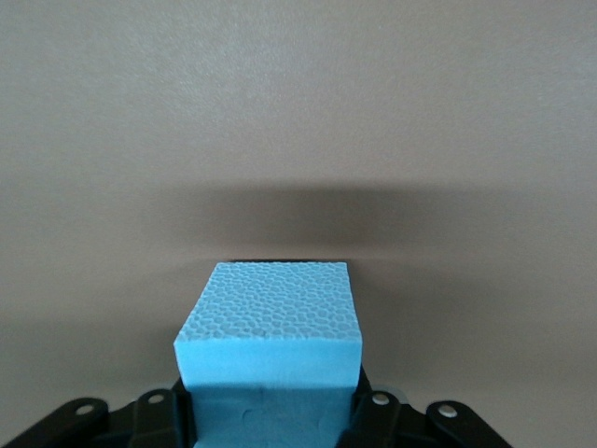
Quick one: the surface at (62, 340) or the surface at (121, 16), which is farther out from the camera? The surface at (62, 340)
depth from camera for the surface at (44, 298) Roughly 0.172 m
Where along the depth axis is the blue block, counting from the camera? Roughly 0.113 m
